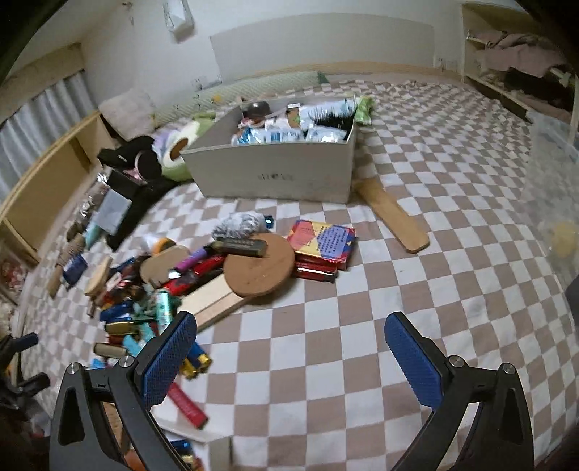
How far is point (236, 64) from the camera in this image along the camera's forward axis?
81.4cm

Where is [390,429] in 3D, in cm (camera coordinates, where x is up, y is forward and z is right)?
(-17.4, 14.7, 9.6)

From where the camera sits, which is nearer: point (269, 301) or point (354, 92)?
point (269, 301)

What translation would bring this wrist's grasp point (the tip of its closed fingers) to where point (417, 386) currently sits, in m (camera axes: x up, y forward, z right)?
(-0.019, -0.062, 0.050)

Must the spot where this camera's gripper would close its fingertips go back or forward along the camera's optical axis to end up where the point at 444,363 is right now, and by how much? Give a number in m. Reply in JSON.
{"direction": "back", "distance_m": 0.068}

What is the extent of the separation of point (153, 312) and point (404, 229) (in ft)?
1.218

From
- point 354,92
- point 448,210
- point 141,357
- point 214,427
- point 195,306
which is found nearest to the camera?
point 141,357

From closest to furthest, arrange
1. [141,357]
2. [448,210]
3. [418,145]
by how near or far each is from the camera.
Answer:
[141,357], [448,210], [418,145]

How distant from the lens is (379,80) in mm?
752

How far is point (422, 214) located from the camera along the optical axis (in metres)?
0.299

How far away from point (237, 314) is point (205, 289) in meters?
0.059

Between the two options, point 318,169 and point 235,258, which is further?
point 318,169

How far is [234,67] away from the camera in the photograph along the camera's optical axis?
32.41 inches

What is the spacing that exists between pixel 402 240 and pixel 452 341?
5.90 inches

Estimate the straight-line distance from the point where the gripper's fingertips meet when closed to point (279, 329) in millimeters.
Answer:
128

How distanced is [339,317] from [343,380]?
0.071 meters

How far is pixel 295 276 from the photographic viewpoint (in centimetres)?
28.3

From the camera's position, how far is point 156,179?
0.502 metres

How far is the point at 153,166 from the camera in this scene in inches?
19.42

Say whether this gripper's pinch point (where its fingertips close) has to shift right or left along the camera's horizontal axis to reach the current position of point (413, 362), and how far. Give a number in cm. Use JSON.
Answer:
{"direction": "right", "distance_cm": 4.9}

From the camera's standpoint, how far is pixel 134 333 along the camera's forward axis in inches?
10.09

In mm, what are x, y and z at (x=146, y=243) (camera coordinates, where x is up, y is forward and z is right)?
(10, 335, -256)

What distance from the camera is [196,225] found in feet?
1.269

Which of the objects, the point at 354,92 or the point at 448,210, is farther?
the point at 354,92

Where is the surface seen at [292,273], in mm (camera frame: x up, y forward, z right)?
(-31, 283, 1)

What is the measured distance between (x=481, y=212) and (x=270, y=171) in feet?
1.216

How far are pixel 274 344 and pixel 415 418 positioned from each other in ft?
0.575
